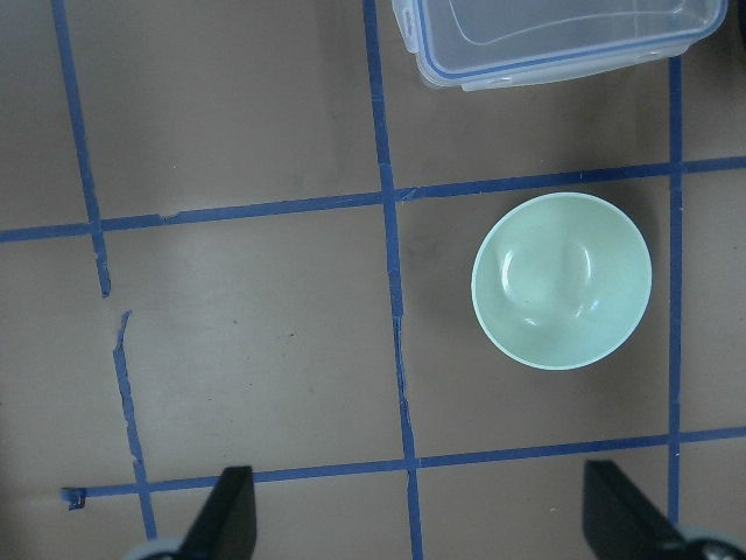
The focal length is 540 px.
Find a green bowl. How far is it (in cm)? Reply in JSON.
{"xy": [563, 271], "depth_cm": 45.7}
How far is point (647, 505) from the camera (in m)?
0.119
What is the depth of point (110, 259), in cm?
45.9
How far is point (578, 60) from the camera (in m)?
0.360
